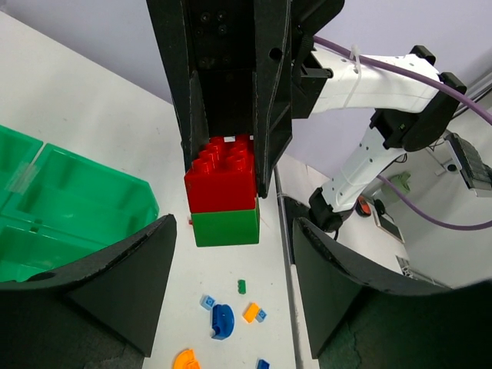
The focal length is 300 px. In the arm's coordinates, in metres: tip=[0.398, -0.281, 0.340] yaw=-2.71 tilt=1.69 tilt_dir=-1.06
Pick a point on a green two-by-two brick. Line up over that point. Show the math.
Green two-by-two brick: at (219, 228)
Where the gripper would land: (233, 222)
Error right in the picture ≈ -0.005 m
Error up in the picture ≈ -0.003 m
Picture right, in the arm's axes = (cos(yaw), sin(yaw)) = (cos(-2.71), sin(-2.71)) = (-0.908, -0.418)
Picture up, in the arm's axes = (-sin(yaw), cos(yaw)) = (0.418, -0.908)
Move = error right × picture right + error up × picture up = -0.005 × (-0.908, -0.418) + (-0.003) × (0.418, -0.908) = (0.003, 0.005) m
Goal = tip + move = (0.398, -0.281) + (0.003, 0.005) = (0.401, -0.276) m
Distance to move = √(0.003² + 0.005²) = 0.006 m
Lined up before the move (within 0.02 m)? 0.006 < 0.02, so yes
